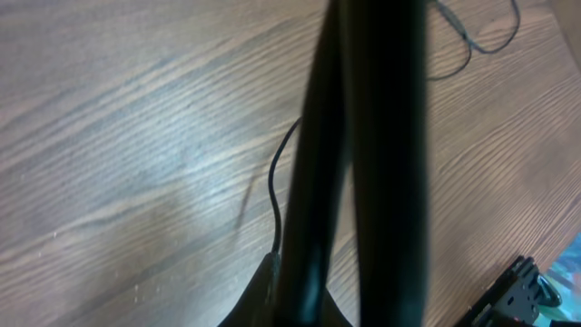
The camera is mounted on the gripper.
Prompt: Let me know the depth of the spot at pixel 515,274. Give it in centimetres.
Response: The spot at pixel 515,274 sits about 45.6 cm away.

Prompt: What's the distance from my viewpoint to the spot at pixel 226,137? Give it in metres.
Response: I'd say 0.336 m.

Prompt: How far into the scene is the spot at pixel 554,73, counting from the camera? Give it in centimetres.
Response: The camera is 60.2 cm from the spot at pixel 554,73.

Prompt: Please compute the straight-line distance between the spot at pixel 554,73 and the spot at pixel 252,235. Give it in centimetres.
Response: ~69.8 cm

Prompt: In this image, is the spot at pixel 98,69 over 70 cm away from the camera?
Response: Nope.

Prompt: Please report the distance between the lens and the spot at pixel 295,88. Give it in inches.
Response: 14.8 in.

